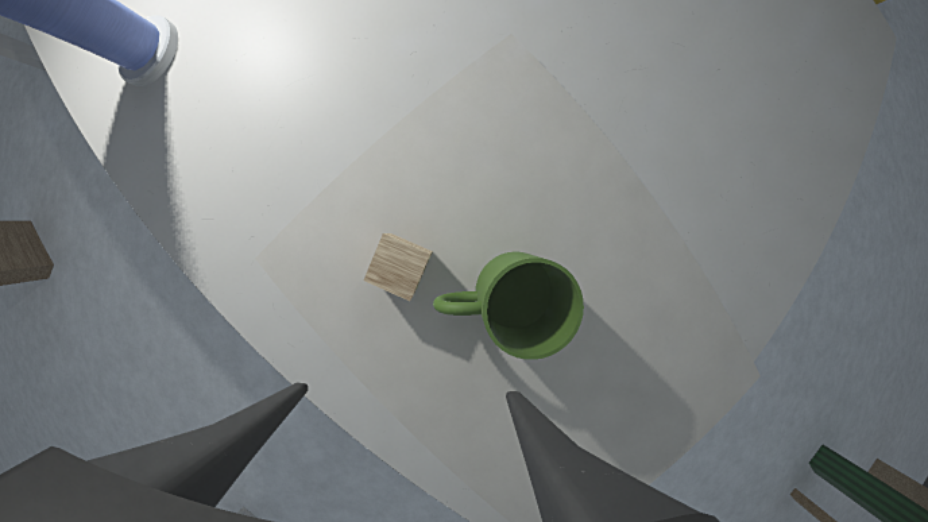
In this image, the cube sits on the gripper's left.
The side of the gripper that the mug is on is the right.
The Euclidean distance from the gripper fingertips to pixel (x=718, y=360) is 40.1 centimetres.
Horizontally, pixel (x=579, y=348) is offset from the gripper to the right.
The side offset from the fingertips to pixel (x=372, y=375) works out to 5.9 centimetres left.
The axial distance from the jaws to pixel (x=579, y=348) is 23.1 centimetres.
